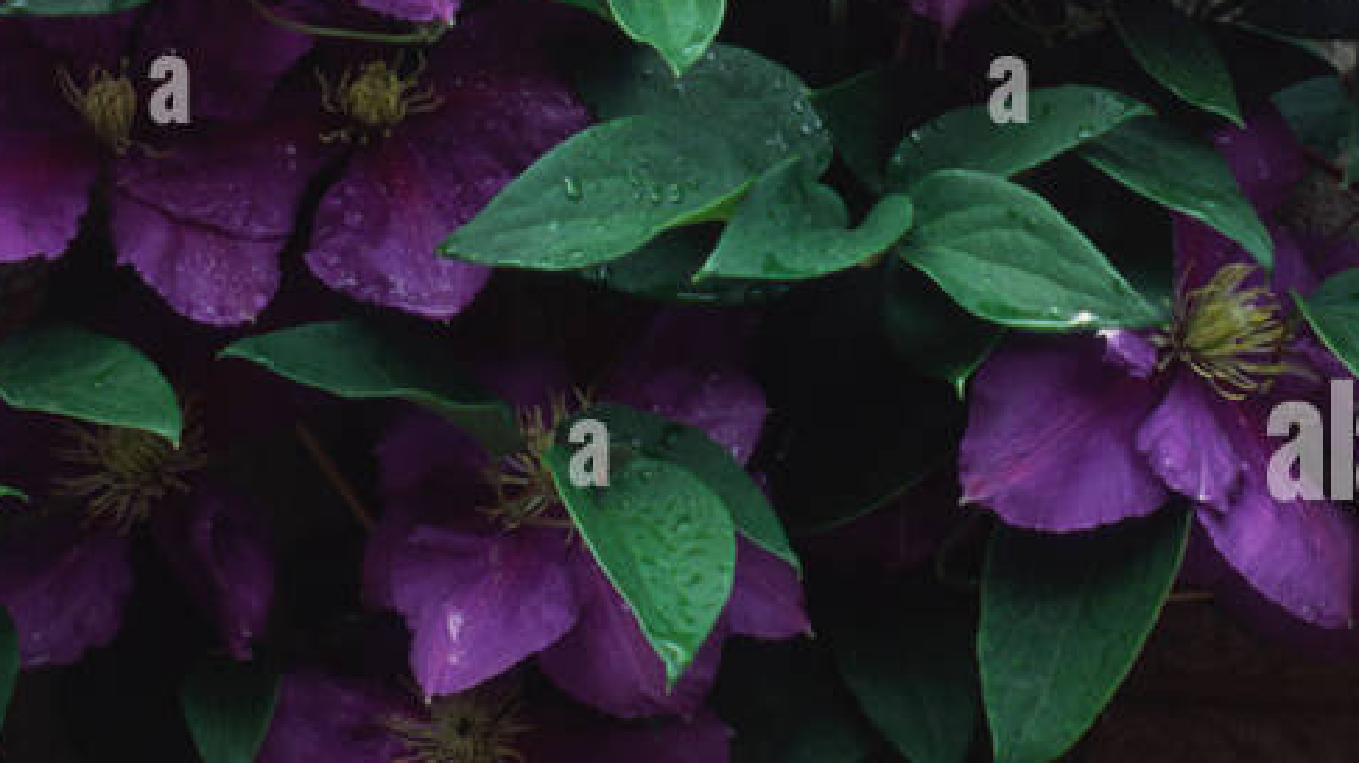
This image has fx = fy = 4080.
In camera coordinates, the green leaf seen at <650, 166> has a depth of 90.0 cm.
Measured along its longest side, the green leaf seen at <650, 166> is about 8.5 cm.
